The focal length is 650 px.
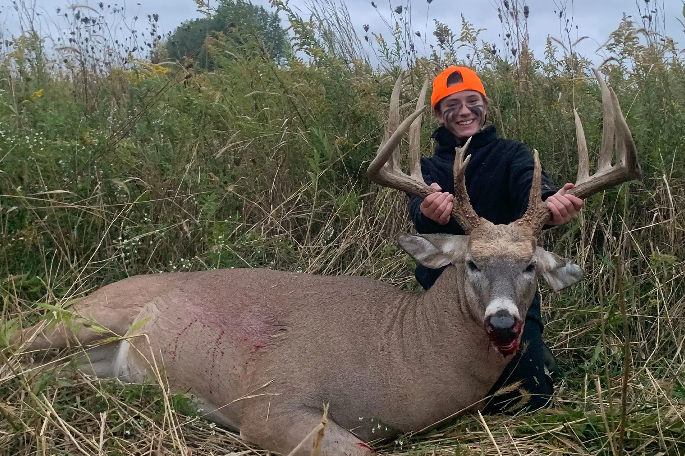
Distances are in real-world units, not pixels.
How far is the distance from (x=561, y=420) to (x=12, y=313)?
284cm

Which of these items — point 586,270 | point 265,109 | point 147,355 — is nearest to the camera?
point 147,355

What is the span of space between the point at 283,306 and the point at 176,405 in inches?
29.4

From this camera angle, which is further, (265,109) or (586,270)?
(265,109)

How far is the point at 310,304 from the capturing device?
11.0 ft

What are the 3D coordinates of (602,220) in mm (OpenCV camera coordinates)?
(1603, -44, 4023)

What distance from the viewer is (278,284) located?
138 inches

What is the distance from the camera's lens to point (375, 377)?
2895mm

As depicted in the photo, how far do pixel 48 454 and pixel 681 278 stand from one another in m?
3.31

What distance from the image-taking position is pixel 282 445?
2.79m

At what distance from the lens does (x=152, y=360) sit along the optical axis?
3.26 metres

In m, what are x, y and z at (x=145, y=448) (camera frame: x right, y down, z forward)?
(-0.80, 0.89, 2.66)

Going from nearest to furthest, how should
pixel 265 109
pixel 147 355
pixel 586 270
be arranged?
1. pixel 147 355
2. pixel 586 270
3. pixel 265 109

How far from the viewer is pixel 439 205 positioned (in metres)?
3.02

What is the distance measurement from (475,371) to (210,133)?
9.23 feet

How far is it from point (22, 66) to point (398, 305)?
435 cm

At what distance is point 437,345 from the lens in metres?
2.97

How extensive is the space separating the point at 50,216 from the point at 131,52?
325 centimetres

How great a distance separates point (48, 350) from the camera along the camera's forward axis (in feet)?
10.5

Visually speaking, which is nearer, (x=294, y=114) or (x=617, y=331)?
(x=617, y=331)

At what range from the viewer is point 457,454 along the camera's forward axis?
99.5 inches

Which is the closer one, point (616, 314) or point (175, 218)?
point (616, 314)

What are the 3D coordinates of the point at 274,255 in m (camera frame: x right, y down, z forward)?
(-0.45, 0.18, 4.39)
